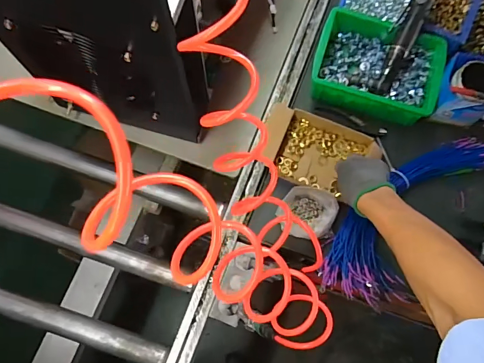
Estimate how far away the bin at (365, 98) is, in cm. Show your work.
Edges: (315, 52), (439, 89)
Real size ~ 26.6 cm
Size in pixels = sqrt((439 - 315)**2 + (89 - 52)**2) = 129 px
Focal length ~ 370 px
Distance from the camera = focal length * real size / size in pixels = 370 * 26.6 / 129 = 76.3 cm
